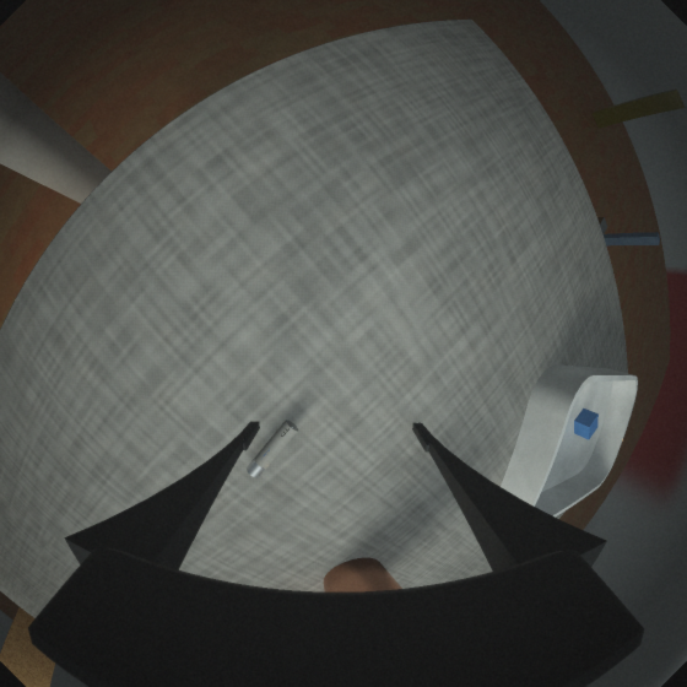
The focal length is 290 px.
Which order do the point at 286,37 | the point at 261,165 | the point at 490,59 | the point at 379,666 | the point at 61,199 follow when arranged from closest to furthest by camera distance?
the point at 379,666
the point at 261,165
the point at 490,59
the point at 61,199
the point at 286,37

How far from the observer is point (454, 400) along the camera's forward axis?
21.5cm

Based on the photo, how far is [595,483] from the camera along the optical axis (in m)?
0.29

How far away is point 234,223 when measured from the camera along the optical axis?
0.489 feet

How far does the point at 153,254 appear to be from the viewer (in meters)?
0.14

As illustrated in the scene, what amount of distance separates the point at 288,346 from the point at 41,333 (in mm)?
176

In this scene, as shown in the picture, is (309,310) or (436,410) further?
(436,410)

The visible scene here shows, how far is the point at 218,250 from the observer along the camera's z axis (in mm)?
149

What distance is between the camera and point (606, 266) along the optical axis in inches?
10.66

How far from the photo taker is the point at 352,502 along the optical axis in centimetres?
20.4

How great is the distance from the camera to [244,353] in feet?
0.54

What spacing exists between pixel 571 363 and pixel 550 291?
10.1 centimetres

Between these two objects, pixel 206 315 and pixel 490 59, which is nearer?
pixel 206 315

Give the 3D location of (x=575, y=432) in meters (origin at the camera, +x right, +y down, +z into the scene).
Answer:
(0.312, 0.119, 0.290)

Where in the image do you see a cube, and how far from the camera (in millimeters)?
(585, 423), 270 millimeters

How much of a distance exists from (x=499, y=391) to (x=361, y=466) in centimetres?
13.8

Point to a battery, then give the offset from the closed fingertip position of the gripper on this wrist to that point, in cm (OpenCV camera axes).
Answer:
(271, 449), offset (-4.0, 1.9, 1.0)

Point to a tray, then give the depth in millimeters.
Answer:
(574, 453), 308 millimeters

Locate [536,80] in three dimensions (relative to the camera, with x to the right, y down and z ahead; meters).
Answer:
(1.313, -1.788, 1.068)

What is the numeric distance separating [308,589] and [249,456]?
0.17 m
